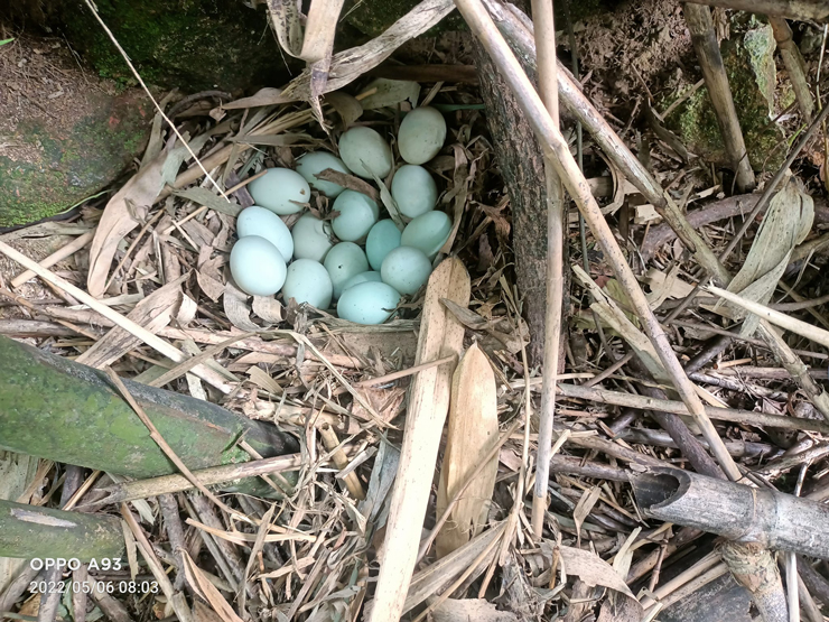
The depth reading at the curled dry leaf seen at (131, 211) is 63.4 centimeters.
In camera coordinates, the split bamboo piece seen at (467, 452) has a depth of 53.1 centimeters.
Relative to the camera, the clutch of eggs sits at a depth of 69.0 centimeters.
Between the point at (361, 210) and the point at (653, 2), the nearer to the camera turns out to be the point at (653, 2).
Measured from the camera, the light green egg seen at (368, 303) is 62.6 centimeters away.
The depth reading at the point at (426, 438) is 53.1 centimeters.
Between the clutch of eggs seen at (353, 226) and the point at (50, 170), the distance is 26.4 centimeters.
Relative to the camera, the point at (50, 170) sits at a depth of 59.9 centimeters.
